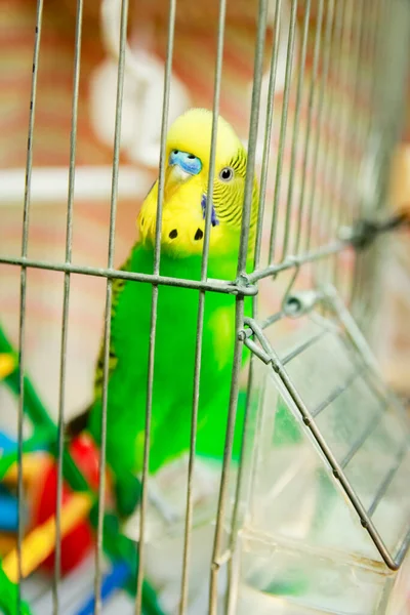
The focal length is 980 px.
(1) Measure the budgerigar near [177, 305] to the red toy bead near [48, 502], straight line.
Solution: 11.6cm
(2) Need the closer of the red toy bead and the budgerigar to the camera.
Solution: the budgerigar
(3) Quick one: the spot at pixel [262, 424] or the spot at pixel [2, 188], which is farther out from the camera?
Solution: the spot at pixel [2, 188]
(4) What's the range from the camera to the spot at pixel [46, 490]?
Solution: 34.4cm
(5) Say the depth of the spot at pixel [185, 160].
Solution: 24.9cm
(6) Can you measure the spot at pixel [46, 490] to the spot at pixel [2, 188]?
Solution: 10.7cm
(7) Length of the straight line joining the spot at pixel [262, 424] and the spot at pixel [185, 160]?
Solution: 7.1cm
